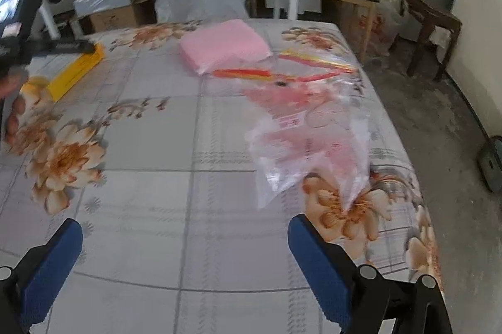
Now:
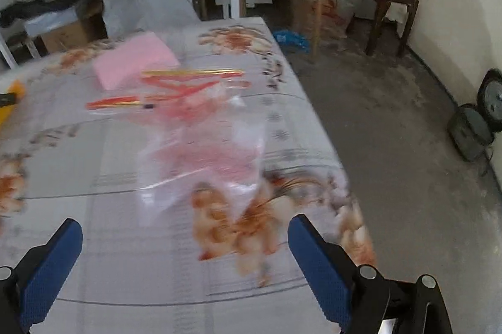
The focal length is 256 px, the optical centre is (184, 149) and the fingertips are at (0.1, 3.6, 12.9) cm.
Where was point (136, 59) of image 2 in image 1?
[230, 42]
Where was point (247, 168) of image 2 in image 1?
[361, 157]
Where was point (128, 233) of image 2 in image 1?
[237, 215]
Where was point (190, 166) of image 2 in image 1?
[305, 151]
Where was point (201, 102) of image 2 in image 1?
[319, 91]
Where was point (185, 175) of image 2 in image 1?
[303, 159]
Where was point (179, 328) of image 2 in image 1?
[291, 314]
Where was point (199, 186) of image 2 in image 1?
[310, 172]
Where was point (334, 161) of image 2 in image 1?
[410, 165]
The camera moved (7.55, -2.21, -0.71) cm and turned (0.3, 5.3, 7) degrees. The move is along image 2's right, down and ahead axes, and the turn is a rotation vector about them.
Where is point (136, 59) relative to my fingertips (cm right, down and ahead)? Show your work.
Same point in image 1: (230, 42)
Lens distortion: too large to triangulate
Estimated depth ≈ 31.1 cm
Right of the camera ≈ -6.2 cm
Down from the camera ≈ -11.7 cm
From the fingertips = (right, down, depth) − fingertips = (-6.2, -11.7, 31.1) − (0.1, 3.6, 12.9) = (-6.3, -15.3, 18.2) cm
If I closed now, would that point be between the fingertips? no
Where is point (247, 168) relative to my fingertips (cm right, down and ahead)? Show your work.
Same point in image 1: (361, 157)
Lens distortion: too large to triangulate
Estimated depth ≈ 18.5 cm
Right of the camera = (x − centre x) × depth / focal length = (247 − 184) × 18.5 / 256 = 4.6 cm
Down from the camera = (y − centre y) × depth / focal length = (168 − 149) × 18.5 / 256 = 1.4 cm
From the fingertips = (right, down, depth) − fingertips = (4.6, 1.4, 18.5) − (0.1, 3.6, 12.9) = (4.5, -2.2, 5.6) cm
If I closed now, would that point be between the fingertips? no
